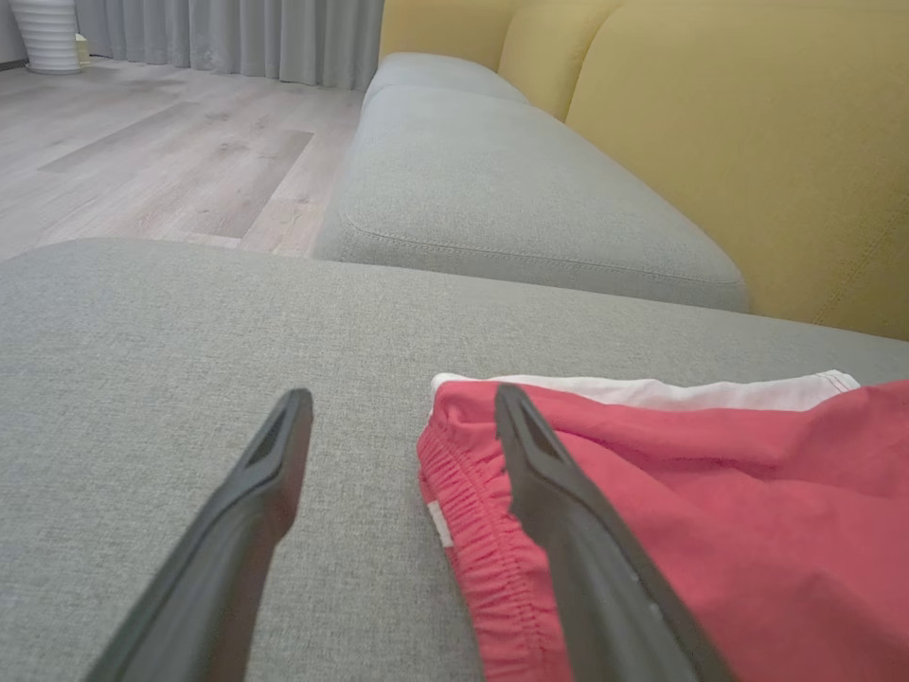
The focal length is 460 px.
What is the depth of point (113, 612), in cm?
14.8
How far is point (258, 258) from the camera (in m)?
0.38
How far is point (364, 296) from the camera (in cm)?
33.3
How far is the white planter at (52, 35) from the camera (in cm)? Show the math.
Physical size: about 27.9 cm
Opposite edges: (23, 38), (76, 33)
Size in pixels = sqrt((76 - 23)^2 + (38 - 33)^2) = 53 px
Distance = focal length * physical size / size in pixels = 460 * 27.9 / 53 = 242.2 cm
